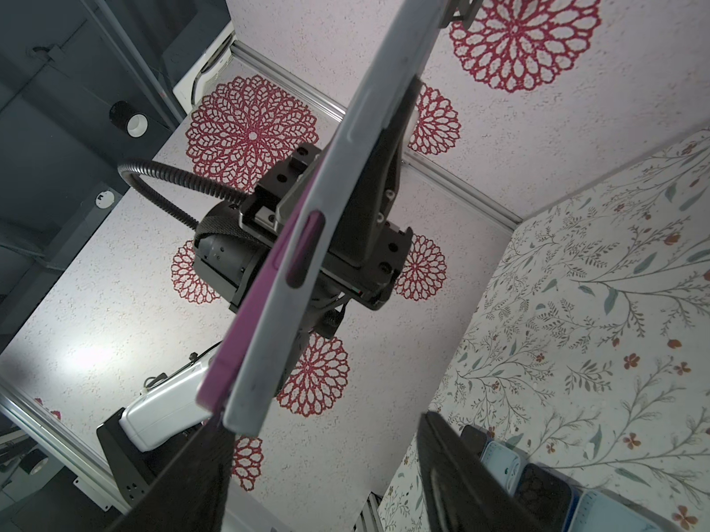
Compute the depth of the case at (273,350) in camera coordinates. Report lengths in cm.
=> 8.1
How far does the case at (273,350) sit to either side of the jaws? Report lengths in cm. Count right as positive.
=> -1.4
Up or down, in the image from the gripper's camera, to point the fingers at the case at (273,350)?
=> up
